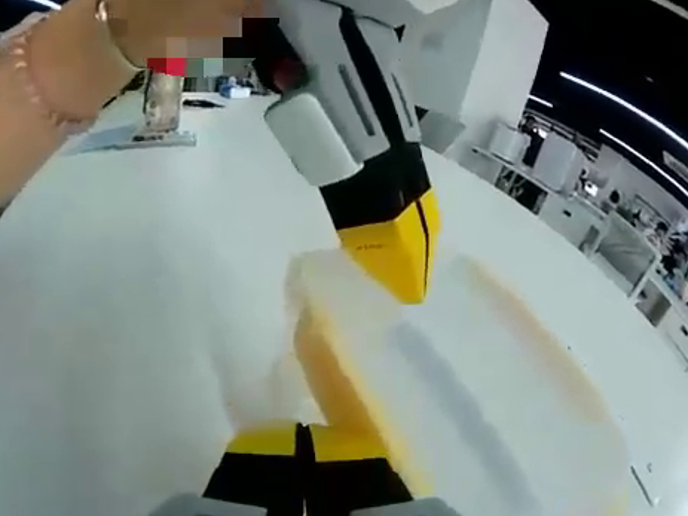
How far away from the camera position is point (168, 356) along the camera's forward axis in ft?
0.541

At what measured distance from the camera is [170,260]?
238mm

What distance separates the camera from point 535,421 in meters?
0.198

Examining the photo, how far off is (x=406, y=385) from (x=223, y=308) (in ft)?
0.463

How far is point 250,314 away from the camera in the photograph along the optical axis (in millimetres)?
216

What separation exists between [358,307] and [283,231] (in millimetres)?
124

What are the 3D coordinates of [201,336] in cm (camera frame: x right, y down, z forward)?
(-9.3, 5.1, 18.5)

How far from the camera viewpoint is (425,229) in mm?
128

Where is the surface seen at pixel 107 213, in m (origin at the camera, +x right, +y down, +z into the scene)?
(-0.256, -0.056, 0.272)

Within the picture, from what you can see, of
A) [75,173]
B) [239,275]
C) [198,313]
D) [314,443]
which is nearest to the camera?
[314,443]

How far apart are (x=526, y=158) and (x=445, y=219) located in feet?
8.008

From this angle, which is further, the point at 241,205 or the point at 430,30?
the point at 430,30

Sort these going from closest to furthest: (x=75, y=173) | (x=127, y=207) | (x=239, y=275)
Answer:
(x=239, y=275) < (x=127, y=207) < (x=75, y=173)

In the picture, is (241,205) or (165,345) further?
(241,205)

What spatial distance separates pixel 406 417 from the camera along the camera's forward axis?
0.179 metres

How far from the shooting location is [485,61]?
2218 mm

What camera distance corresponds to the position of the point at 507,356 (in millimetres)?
257

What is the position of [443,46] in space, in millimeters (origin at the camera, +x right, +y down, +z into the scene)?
(1008, -2036, 2414)

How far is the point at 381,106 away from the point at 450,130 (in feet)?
5.091

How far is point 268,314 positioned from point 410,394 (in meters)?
0.117

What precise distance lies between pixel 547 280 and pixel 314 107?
1.653ft

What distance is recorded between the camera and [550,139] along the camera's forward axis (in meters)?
1.874

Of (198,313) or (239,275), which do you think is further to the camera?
(239,275)
